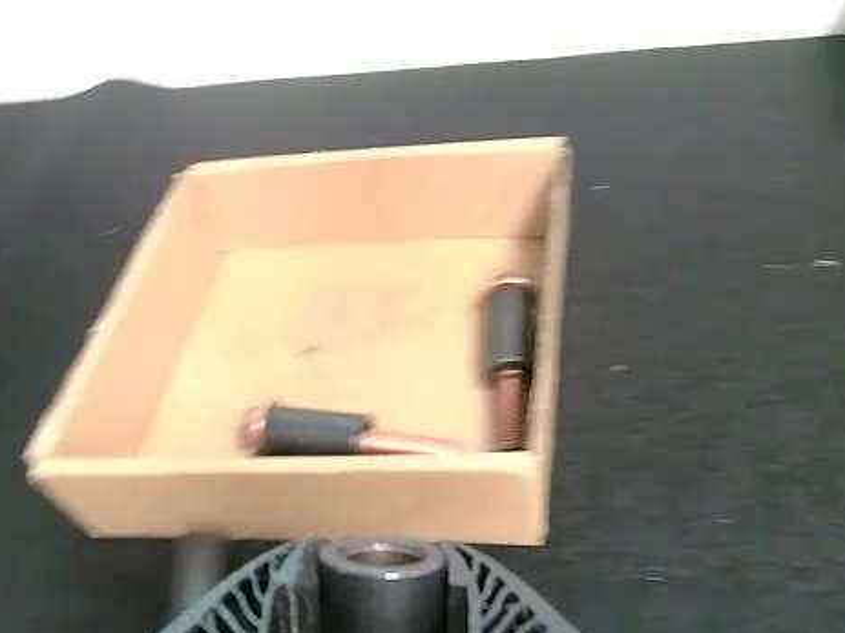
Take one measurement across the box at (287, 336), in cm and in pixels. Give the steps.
Real size ~ 16.0 cm
Endpoints: (90, 333), (559, 341)
Size in the image = sqrt((559 - 90)**2 + (341 - 333)**2) = 469 px
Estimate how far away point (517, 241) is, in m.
0.326
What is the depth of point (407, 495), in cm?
24.3
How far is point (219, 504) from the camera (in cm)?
25.8
